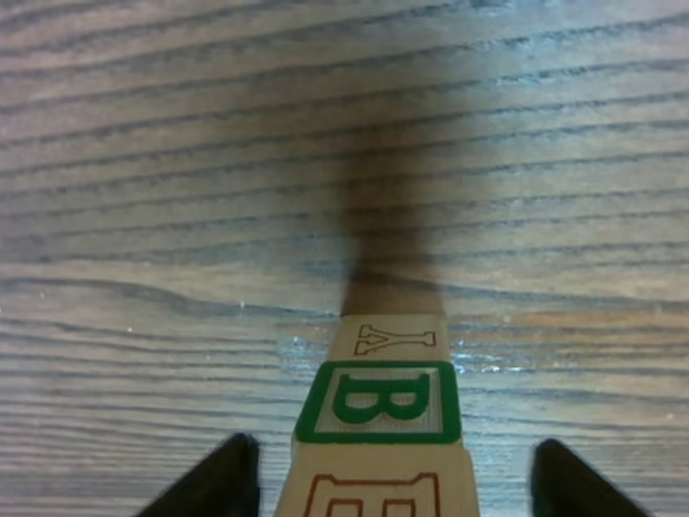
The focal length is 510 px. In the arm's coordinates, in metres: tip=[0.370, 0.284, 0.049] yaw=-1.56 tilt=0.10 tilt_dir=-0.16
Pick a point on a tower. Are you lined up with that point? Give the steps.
Tower: pixel (378, 452)
Spot straight below the gripper: (406, 339)
Error right in the image: about -0.005 m
Error up in the image: about 0.011 m (measured in the arm's xy plane; from this camera angle, the point appears below the landing spot)
Image right, in the arm's axes = (cos(yaw), sin(yaw)) = (cos(-1.56), sin(-1.56)) = (0.011, -1.000)
Image up, in the arm's axes = (-sin(yaw), cos(yaw)) = (1.000, 0.011)
Move = error right * image right + error up * image up = -0.005 * (0.011, -1.000) + 0.011 * (1.000, 0.011) = (0.011, 0.005) m
New position = tip + move = (0.370, 0.284) + (0.011, 0.005) = (0.381, 0.289) m
Distance to move = sqrt(0.011^2 + 0.005^2) = 0.012 m
Lined up (within 0.02 m)? 0.012 < 0.02, so yes
